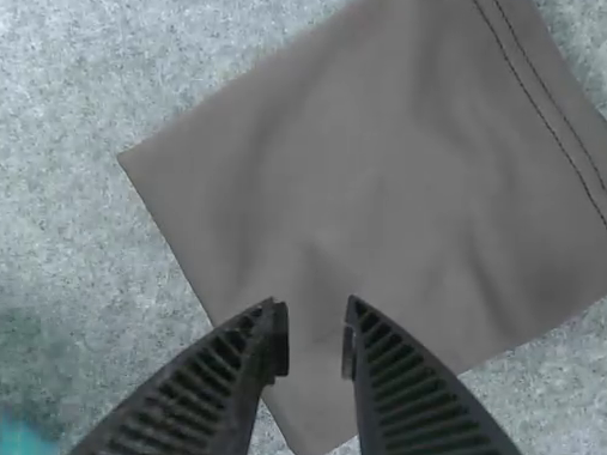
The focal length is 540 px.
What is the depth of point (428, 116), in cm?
21.3
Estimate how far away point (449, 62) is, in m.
0.207
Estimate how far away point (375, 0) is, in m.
0.209
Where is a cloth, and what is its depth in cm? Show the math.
Location: (417, 161)
Endpoints: (205, 306), (579, 87)
Apparent size = sqrt((579 - 205)^2 + (306 - 87)^2) = 433 px
Physical size: about 17.1 cm
Distance from the camera = focal length * physical size / apparent size = 540 * 17.1 / 433 = 21.3 cm
